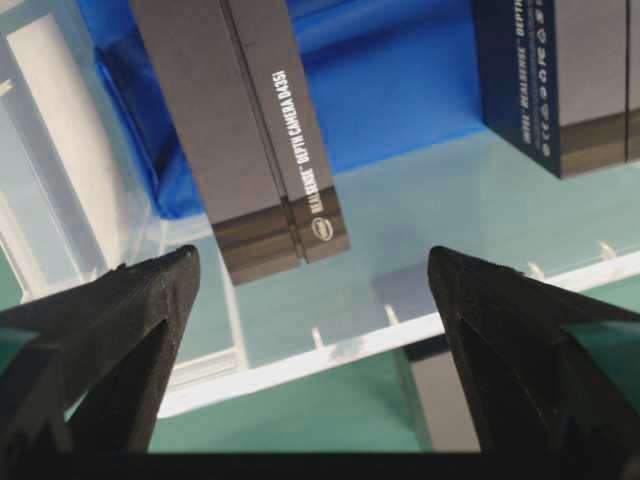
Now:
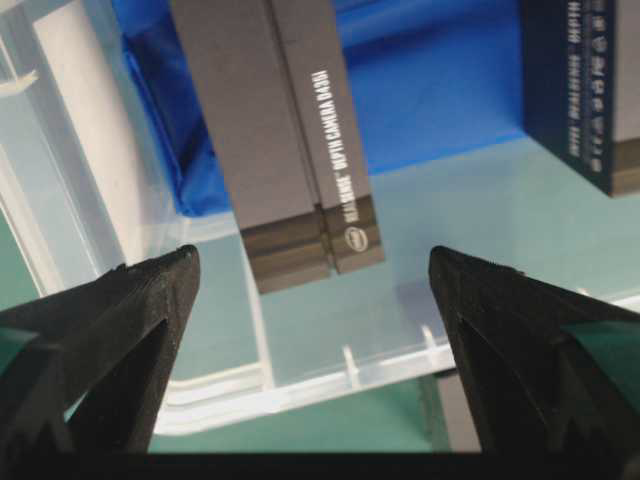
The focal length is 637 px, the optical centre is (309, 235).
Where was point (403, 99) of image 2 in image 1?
[366, 98]
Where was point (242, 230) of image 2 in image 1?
[213, 225]
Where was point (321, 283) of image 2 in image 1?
[293, 274]
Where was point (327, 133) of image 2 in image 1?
[289, 129]
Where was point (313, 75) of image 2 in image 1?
[273, 75]
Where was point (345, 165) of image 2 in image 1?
[307, 159]
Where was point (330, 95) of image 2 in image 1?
[289, 93]
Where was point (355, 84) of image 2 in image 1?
[318, 85]
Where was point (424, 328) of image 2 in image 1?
[387, 307]
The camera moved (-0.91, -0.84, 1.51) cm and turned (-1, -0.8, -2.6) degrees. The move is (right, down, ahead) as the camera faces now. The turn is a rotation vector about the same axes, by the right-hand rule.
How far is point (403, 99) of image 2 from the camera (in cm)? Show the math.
Match in image 1: (366, 98)
Lens distortion: small
Corrected for the turn = (366, 98) rotated by (1, 0.8, 2.6) degrees = (382, 89)
Shift in x = 382 − 403 = -21 px
Pixels from centre = 382 − 309 = 73 px
Depth = (focal length × move right − pixels from centre × move ahead) ÷ shift = (637 × (-0.91) − 73 × 1.51) ÷ (-21) = (-579.67 − 110.23) ÷ (-21) = -689.9 ÷ (-21) = 32.9 cm
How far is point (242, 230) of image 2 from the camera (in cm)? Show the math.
Match in image 1: (213, 225)
Lens distortion: small
Corrected for the turn = (213, 225) rotated by (1, 0.8, 2.6) degrees = (223, 210)
Shift in y = 210 − 230 = -20 px
Pixels from centre = 210 − 235 = -25 px
Depth = (focal length × move down − pixels from centre × move ahead) ÷ shift = (637 × (-0.84) − (-25) × 1.51) ÷ (-20) = (-535.08 − (-37.75)) ÷ (-20) = -497.33 ÷ (-20) = 24.9 cm
